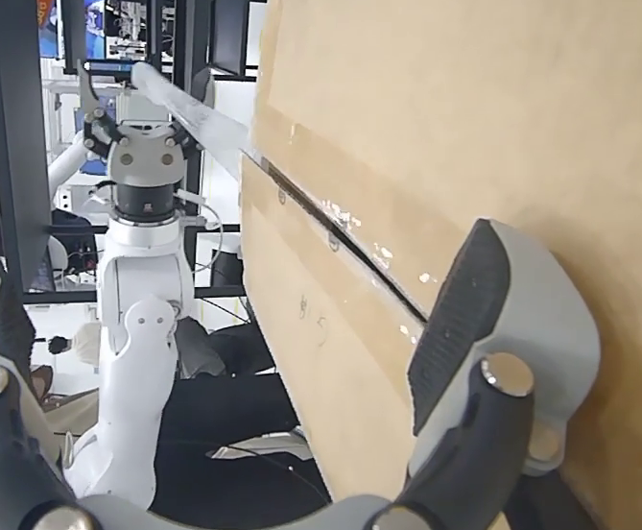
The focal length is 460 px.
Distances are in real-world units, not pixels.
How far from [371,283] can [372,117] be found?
0.206 ft

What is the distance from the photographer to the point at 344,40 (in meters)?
0.187

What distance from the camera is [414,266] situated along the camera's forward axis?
0.521 feet

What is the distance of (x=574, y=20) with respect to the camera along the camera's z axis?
0.105m

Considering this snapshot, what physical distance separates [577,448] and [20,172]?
87.2 cm

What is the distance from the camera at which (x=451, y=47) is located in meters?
0.136

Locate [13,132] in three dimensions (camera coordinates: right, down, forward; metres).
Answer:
(-0.514, -0.208, 0.681)

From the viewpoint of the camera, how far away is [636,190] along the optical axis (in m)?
0.098

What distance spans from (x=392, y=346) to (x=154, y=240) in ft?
1.085

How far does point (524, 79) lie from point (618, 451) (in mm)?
83

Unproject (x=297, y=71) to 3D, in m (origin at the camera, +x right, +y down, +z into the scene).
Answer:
(-0.014, -0.099, 0.238)

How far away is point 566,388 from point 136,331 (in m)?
0.429

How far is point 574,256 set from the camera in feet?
0.357

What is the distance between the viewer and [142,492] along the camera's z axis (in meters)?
0.524

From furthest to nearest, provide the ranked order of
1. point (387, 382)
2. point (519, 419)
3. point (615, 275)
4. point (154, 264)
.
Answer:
1. point (154, 264)
2. point (387, 382)
3. point (615, 275)
4. point (519, 419)

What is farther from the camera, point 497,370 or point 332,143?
point 332,143

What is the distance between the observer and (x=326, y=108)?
20.4 centimetres

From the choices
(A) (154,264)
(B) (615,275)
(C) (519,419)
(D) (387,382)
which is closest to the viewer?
(C) (519,419)

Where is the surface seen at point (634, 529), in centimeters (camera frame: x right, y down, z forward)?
(5.9, 5.0, 9.9)

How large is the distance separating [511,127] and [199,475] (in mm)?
830

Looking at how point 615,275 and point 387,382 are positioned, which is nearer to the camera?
point 615,275

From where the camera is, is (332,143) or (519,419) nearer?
(519,419)

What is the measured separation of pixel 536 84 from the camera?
0.375 feet
